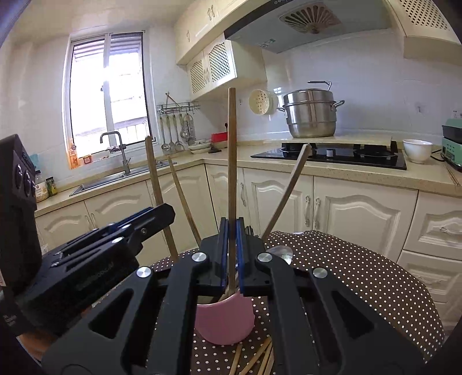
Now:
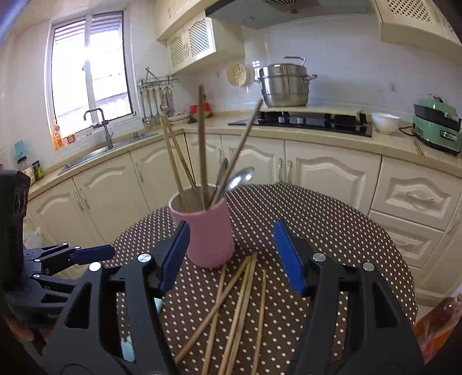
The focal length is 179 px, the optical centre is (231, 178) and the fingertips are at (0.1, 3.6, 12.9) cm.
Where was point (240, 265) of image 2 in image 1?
[260, 348]
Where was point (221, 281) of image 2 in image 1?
[234, 362]
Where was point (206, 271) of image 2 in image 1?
[216, 349]
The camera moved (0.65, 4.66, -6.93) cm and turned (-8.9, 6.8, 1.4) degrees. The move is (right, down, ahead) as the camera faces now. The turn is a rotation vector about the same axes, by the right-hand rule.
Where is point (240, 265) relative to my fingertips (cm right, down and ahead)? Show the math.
Match in image 1: (260, 348)
Lens distortion: too large to triangulate
Depth ≈ 23.4 cm
Right of the camera ≈ 1.3 cm
Down from the camera ≈ 12.5 cm
Offset = (right, down, depth) - fingertips = (1.3, 12.5, 23.4) - (0.1, 3.6, 12.9) = (1.2, 8.9, 10.5) cm
Between the fingers? no
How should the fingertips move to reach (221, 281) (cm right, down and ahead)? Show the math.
Match in image 1: (234, 362)
Lens distortion: too large to triangulate
Depth ≈ 21.6 cm
Right of the camera ≈ -1.4 cm
Down from the camera ≈ 14.0 cm
Offset = (right, down, depth) - fingertips = (-1.4, 14.0, 21.6) - (0.1, 3.6, 12.9) = (-1.5, 10.4, 8.7) cm
Between the fingers? no
